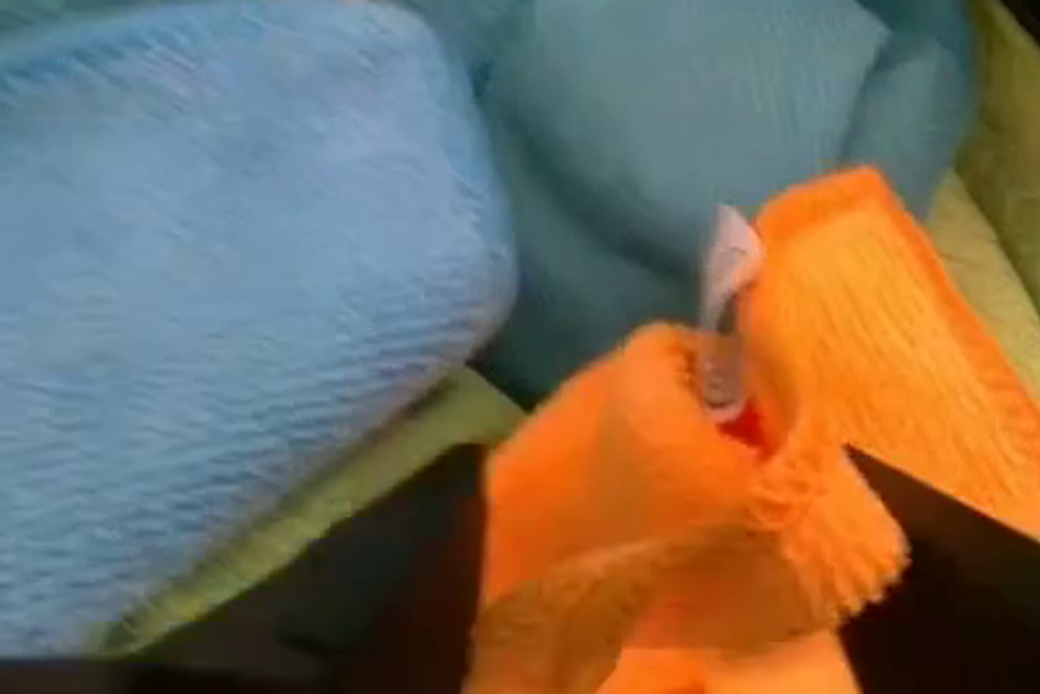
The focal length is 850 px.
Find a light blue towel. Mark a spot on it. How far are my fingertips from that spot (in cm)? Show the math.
Where the fingertips would meet: pixel (657, 483), depth ~ 10.9 cm
Light blue towel: pixel (131, 253), depth ~ 10.0 cm
Ahead = object depth - fingertip depth = 10.0 - 10.9 = -0.9 cm
Right of the fingertips ~ -6.3 cm
Down from the fingertips ~ -2.9 cm
Distance = sqrt(ahead**2 + right**2 + down**2) = sqrt((-0.9)**2 + (-6.3)**2 + (-2.9)**2) = 7.0 cm
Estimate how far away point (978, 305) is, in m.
0.179
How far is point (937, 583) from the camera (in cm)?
7.8
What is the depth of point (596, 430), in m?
0.098
